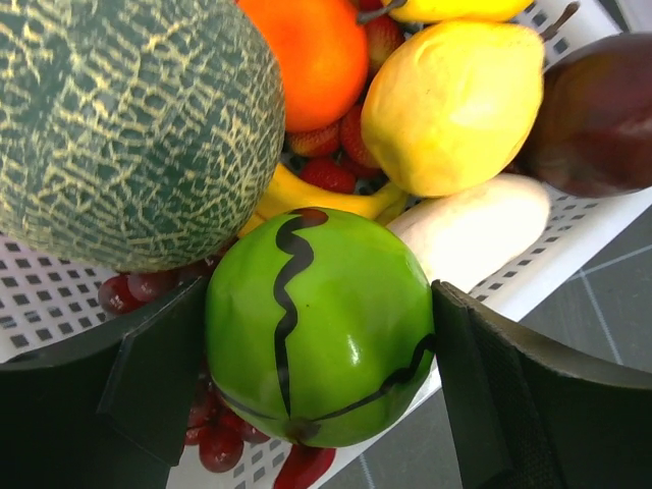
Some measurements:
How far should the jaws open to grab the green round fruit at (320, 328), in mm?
Around 71 millimetres.
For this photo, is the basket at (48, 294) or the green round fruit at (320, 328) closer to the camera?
The green round fruit.
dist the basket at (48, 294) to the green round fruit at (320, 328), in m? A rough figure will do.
Around 0.17 metres.
